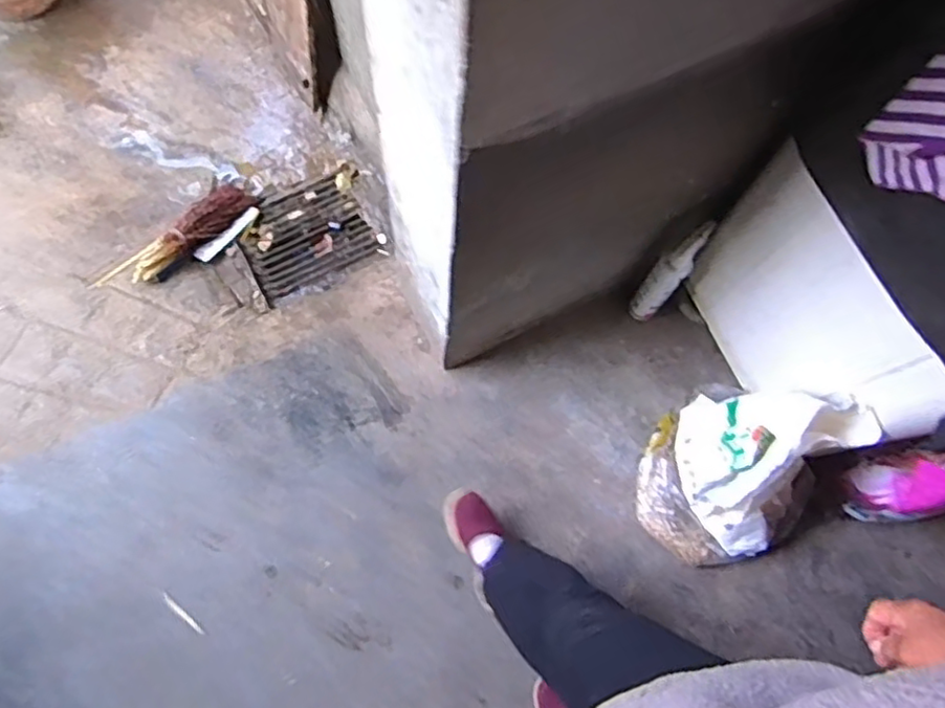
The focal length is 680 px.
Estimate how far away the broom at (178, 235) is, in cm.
161.6
